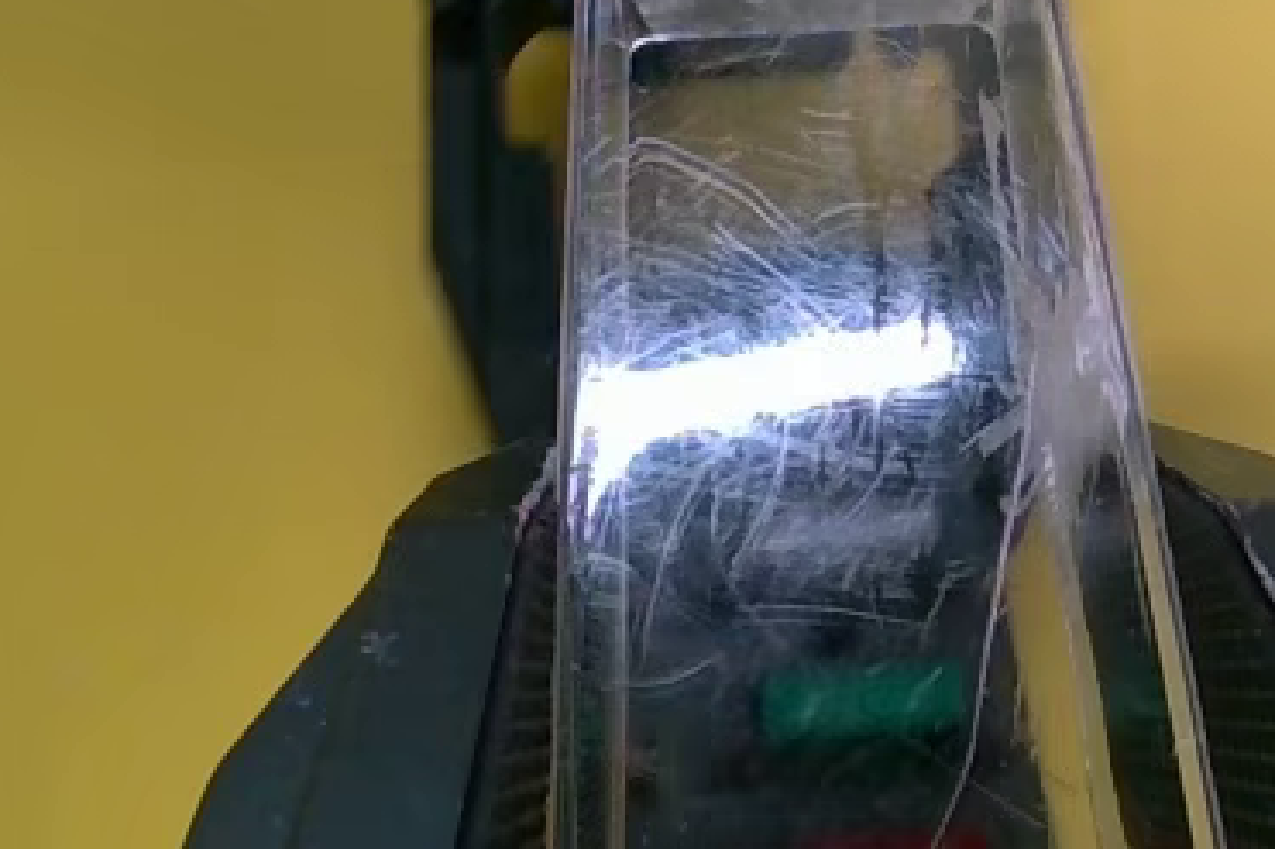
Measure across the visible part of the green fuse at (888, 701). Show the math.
Actual size ≈ 1.2 cm
Opposite edges: (760, 709), (959, 697)
Size in pixels = √((959 - 760)² + (709 - 697)²) = 199 px
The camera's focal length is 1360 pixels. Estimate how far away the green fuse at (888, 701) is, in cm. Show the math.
Depth = focal length · actual size / size in pixels = 1360 · 1.2 / 199 = 8.2 cm
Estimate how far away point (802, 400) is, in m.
0.094
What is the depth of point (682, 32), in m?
0.112
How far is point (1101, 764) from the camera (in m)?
0.082
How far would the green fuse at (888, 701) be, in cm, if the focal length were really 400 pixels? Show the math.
Depth = focal length · actual size / size in pixels = 400 · 1.2 / 199 = 2.4 cm
